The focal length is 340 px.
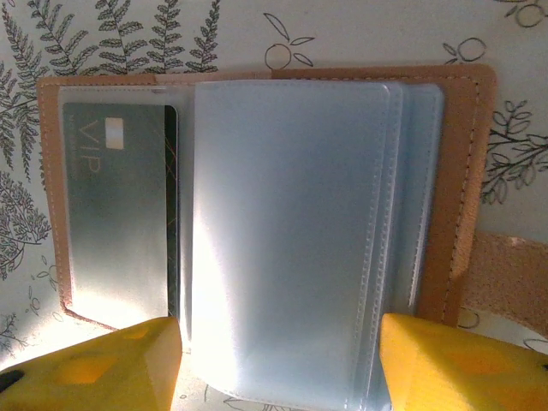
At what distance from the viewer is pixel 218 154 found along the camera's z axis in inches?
3.82

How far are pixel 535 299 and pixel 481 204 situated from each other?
0.03 meters

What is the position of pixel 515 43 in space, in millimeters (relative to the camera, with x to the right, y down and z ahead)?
(57, -39, 79)

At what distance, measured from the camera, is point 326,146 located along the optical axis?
0.286 ft

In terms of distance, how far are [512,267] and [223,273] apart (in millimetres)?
79

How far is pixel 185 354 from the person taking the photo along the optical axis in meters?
0.13

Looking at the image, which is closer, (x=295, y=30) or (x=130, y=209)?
(x=295, y=30)

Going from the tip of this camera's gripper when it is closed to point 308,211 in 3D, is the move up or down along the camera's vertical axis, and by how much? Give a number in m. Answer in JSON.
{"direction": "up", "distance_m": 0.034}

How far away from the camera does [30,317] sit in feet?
0.56

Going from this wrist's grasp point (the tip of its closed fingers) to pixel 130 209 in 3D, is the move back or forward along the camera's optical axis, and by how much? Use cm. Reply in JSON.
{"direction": "forward", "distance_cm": 3.0}

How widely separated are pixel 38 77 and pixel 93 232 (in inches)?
2.91

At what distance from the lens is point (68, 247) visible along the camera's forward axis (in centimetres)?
14.3

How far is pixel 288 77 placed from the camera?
10.1 centimetres

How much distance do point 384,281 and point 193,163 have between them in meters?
0.07

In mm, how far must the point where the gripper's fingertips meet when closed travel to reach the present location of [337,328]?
17

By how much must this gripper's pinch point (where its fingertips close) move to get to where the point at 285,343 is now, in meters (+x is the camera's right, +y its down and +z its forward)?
(0.002, 0.006, 0.007)

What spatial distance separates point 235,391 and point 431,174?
91 millimetres

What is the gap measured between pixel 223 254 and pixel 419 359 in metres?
0.06

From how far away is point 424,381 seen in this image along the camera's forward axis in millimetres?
68

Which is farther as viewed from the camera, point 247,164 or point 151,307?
point 151,307

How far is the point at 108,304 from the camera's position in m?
0.14

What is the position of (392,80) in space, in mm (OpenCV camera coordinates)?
(31, -34, 90)

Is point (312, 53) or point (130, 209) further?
point (130, 209)

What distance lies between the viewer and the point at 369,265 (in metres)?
0.09

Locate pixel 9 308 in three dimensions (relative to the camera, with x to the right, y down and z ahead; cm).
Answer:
(-14.4, 5.6, 17.9)
